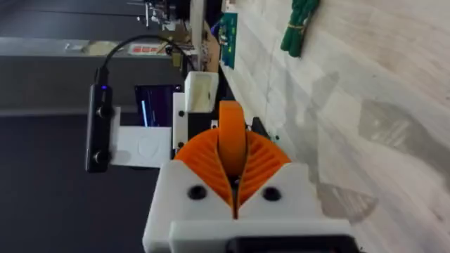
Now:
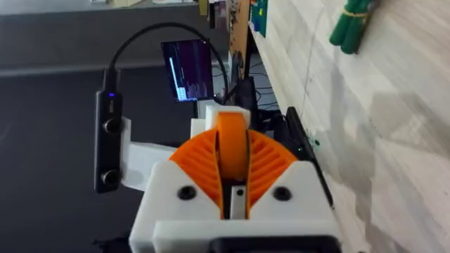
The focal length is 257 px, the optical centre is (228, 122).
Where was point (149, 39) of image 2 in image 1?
[121, 86]
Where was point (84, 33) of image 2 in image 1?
[55, 77]
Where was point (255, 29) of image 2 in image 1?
[225, 64]
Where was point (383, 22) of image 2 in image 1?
[314, 30]
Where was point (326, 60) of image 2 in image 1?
[280, 69]
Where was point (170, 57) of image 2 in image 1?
[142, 101]
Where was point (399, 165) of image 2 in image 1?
[332, 124]
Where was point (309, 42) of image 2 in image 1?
[268, 60]
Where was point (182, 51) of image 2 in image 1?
[155, 96]
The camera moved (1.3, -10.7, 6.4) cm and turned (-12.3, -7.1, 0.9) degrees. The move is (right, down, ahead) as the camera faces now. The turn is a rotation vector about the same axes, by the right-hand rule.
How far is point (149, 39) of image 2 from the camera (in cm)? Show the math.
Match in image 1: (121, 86)
Lens distortion: small
With the camera's turn undone = (121, 86) rotated by (12.3, 7.1, -0.9) degrees = (151, 31)
Shift in y = 31 - 39 = -8 px, too small to triangulate
Depth ≈ 290.3 cm
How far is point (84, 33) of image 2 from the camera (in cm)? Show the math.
Match in image 1: (55, 77)
Lens distortion: small
With the camera's turn undone = (55, 77) rotated by (12.3, 7.1, -0.9) degrees = (88, 25)
Shift in y = 25 - 33 = -8 px, too small to triangulate
Depth ≈ 283.6 cm
